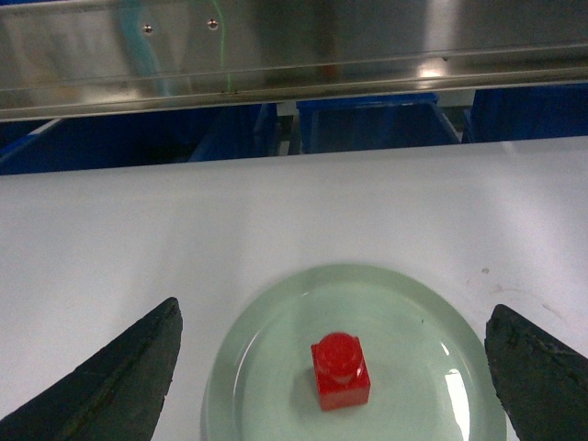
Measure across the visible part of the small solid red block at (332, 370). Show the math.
True span ~ 3.0 cm
Opposite edges: (315, 374), (365, 365)
Span in the image = sqrt((365 - 315)**2 + (374 - 365)**2) = 51 px
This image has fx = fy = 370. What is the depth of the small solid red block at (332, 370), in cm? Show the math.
Depth = focal length * true span / span in the image = 370 * 3.0 / 51 = 21.8 cm
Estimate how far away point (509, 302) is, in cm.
28.0
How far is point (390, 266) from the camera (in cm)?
31.0
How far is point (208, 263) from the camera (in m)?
0.333
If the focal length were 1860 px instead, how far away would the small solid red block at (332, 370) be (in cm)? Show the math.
Depth = focal length * true span / span in the image = 1860 * 3.0 / 51 = 109.4 cm
